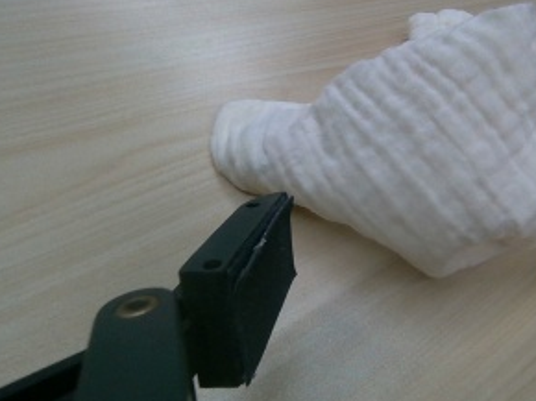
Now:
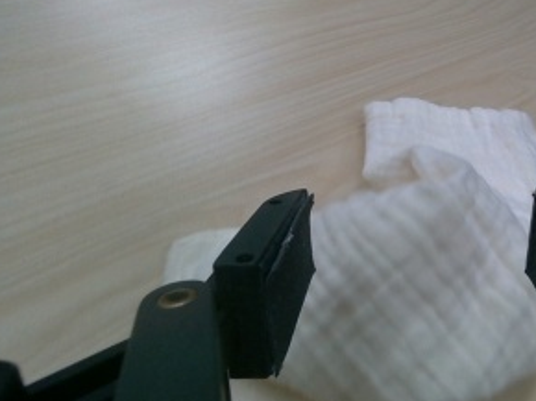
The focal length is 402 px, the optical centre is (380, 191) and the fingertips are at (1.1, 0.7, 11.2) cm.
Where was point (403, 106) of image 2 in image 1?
[449, 16]
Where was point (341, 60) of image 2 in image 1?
out of view
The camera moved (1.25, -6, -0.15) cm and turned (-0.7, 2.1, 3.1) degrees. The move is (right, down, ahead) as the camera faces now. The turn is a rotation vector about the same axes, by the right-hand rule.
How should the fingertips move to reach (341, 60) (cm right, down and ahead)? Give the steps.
Match in image 1: out of view, so can't triangulate
Depth by eye: about 30.5 cm
Right of the camera = (x - centre x) * depth / focal length = (341 - 380) * 30.5 / 402 = -3.0 cm
Down from the camera = (y - centre y) * depth / focal length = (60 - 191) * 30.5 / 402 = -9.9 cm
From the fingertips = (right, down, depth) - fingertips = (-3.0, -9.9, 30.5) - (1.1, 0.7, 11.2) = (-4.1, -10.6, 19.3) cm
Is that point where the fingertips would close? no
